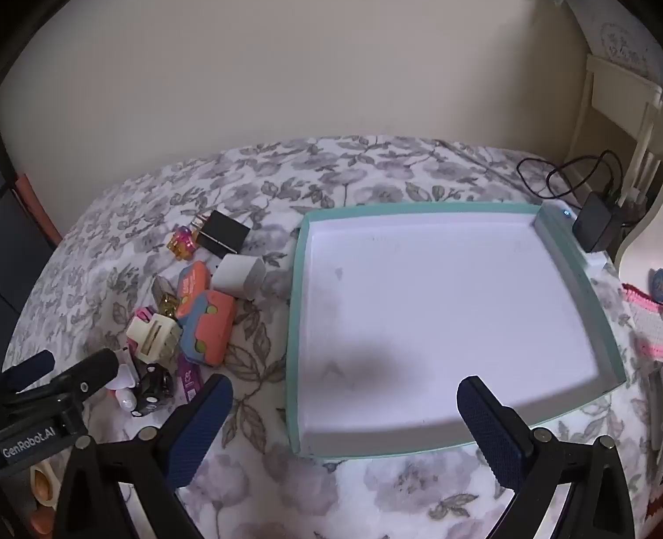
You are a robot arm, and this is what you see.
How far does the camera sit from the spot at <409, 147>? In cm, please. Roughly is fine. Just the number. 42
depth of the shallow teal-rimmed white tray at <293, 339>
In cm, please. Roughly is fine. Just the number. 20
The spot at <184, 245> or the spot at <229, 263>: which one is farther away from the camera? spot at <184, 245>
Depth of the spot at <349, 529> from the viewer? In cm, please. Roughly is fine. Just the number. 12
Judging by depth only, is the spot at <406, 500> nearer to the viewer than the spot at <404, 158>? yes
